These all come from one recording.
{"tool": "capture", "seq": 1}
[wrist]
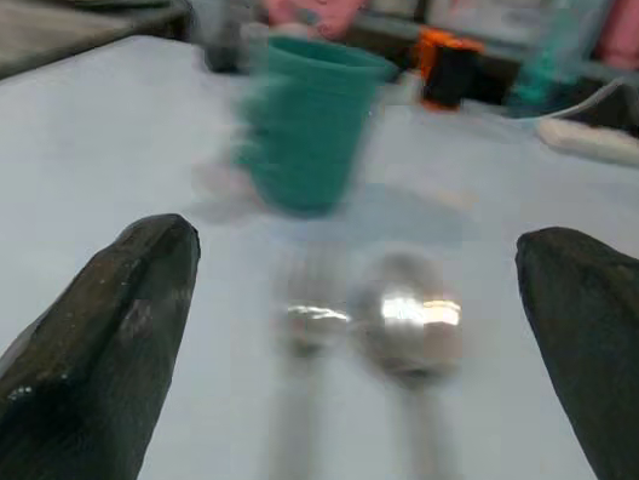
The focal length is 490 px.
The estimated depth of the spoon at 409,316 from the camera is 237 mm.
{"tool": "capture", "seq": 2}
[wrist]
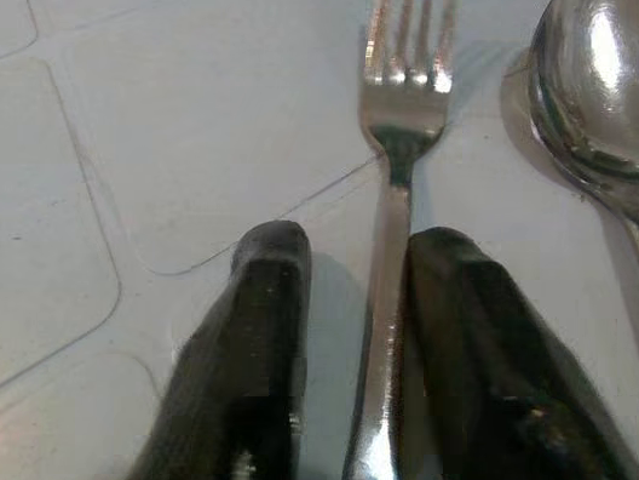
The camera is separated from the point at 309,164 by 120 mm.
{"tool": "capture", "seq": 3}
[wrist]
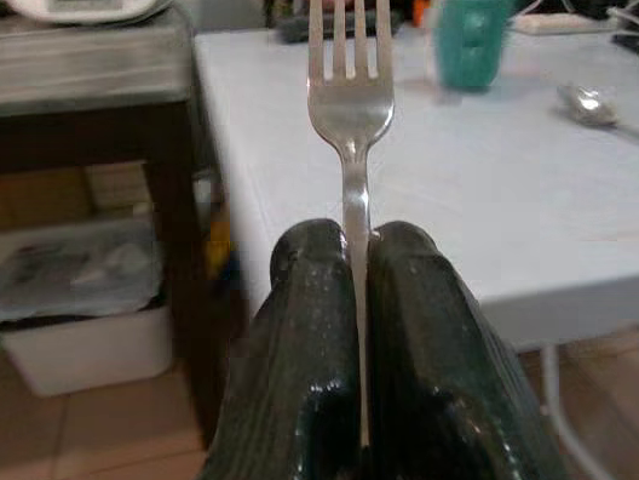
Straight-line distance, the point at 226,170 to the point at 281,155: 42 mm.
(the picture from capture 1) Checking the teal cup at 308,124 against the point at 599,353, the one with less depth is the point at 599,353.
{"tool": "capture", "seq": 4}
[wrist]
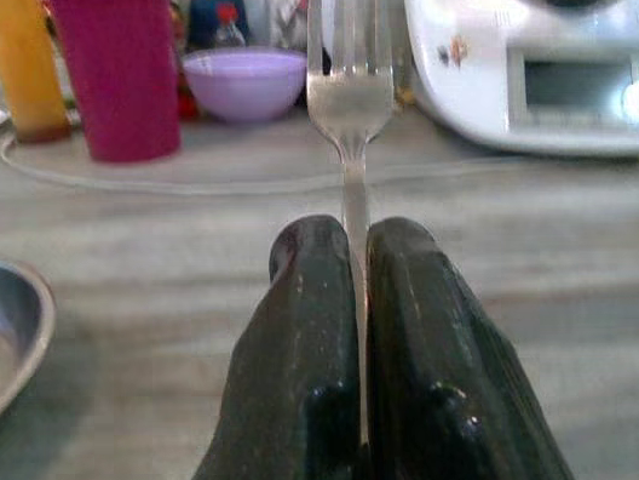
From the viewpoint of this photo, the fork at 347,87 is 132 mm away.
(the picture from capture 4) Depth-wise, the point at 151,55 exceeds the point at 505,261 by 103 mm.
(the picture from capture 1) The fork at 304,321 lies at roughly 223 mm from the camera.
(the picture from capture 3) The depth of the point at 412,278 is 72 mm.
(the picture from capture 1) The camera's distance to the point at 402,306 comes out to 243 mm.
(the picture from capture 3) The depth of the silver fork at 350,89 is 124 mm.
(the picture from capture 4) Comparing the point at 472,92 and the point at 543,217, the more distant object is the point at 472,92.
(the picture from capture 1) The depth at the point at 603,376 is 75 mm.
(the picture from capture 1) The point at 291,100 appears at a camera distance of 263 mm.
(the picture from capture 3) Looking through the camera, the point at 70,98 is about 506 mm away.
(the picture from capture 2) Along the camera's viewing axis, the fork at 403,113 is 128 mm out.
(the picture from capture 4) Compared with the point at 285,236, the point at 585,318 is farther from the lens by 147 mm.
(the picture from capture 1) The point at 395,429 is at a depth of 184 mm.
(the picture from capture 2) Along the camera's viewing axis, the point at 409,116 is 127 mm out.
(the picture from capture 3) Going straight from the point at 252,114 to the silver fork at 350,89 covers 345 mm.
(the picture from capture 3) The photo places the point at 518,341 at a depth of 241 mm.
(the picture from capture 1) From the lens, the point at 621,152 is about 566 mm away.
